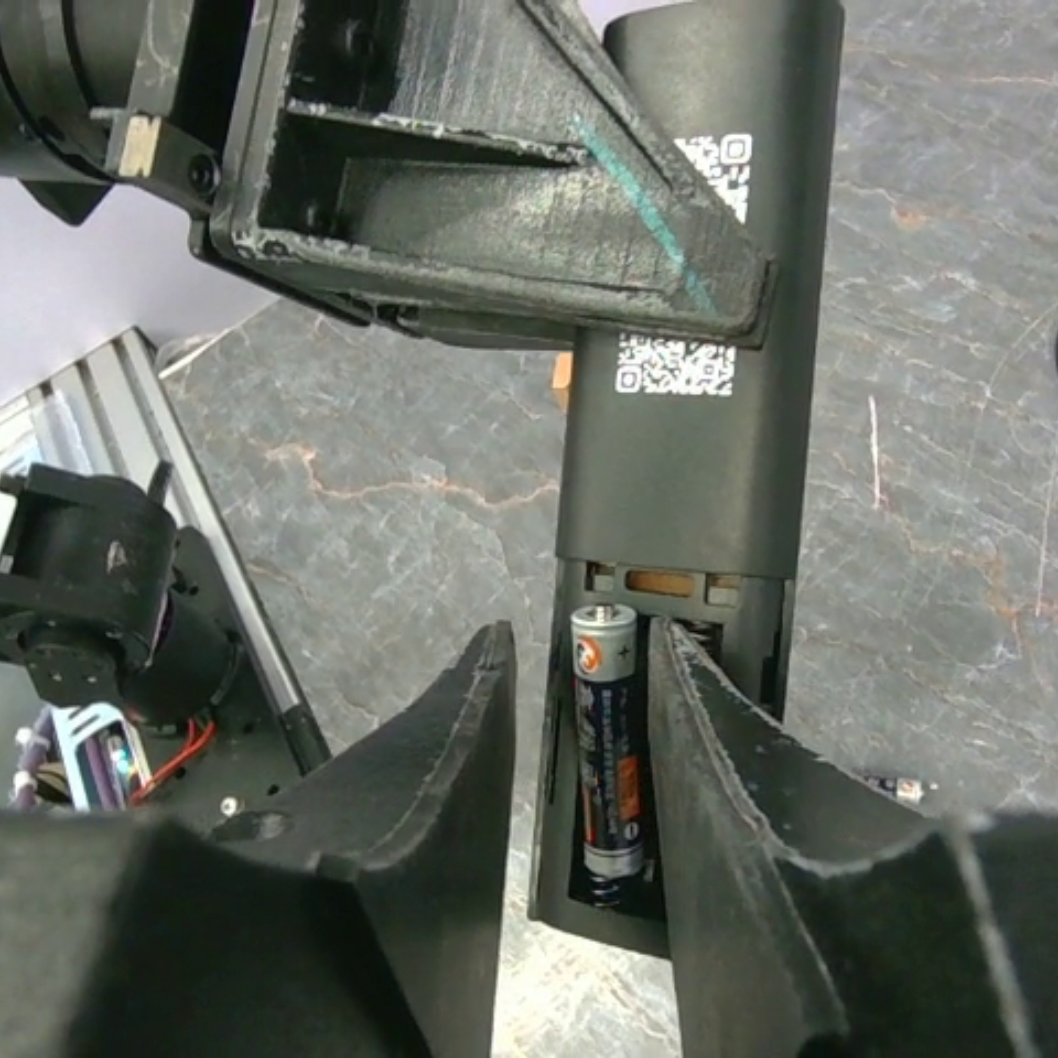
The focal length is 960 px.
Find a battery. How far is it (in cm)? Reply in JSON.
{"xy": [611, 732], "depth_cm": 14.8}
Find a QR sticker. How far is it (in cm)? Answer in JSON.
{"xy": [668, 369], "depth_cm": 14.7}
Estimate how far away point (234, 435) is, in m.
0.609
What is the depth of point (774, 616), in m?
0.145
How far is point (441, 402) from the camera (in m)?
0.577
